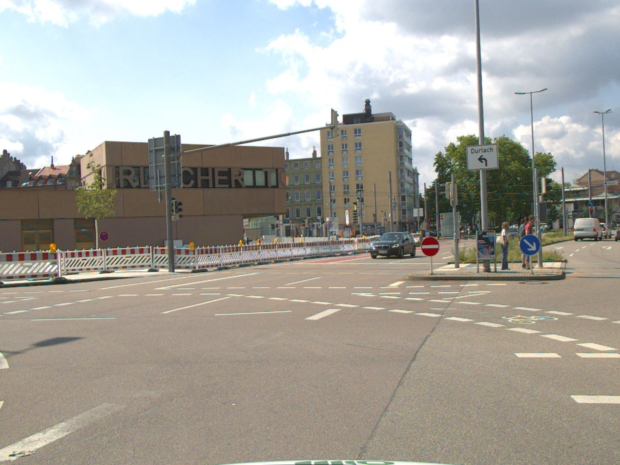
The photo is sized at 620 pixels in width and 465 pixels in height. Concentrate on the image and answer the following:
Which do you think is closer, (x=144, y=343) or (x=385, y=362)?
(x=385, y=362)

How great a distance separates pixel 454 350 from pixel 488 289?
7.96 meters

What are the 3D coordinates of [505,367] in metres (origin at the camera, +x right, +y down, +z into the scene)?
(2.13, 1.40, 6.83)

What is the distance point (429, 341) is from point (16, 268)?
23.5 metres

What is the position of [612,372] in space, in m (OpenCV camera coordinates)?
(3.15, 1.39, 6.52)

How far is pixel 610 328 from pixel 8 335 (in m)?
9.14

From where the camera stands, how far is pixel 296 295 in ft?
48.8

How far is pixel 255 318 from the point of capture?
11.2 metres

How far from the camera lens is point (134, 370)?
7.00m

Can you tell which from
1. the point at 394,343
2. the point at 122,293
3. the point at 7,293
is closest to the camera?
the point at 394,343

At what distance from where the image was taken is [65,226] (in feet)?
127

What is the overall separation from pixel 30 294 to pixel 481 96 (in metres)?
14.5

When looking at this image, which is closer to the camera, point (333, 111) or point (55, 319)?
point (55, 319)

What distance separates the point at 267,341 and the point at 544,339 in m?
3.79

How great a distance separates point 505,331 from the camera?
30.4 feet

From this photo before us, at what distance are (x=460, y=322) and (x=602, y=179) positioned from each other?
220 ft

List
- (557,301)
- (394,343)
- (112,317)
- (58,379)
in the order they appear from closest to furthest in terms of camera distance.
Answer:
(58,379) < (394,343) < (112,317) < (557,301)

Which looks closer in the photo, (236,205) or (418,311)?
(418,311)

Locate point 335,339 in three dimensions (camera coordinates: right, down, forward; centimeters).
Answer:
(36, 143, 878)

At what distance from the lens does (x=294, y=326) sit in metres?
10.0

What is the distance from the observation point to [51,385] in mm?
6345

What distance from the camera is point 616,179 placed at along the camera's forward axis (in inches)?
2724

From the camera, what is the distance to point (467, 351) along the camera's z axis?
25.5ft
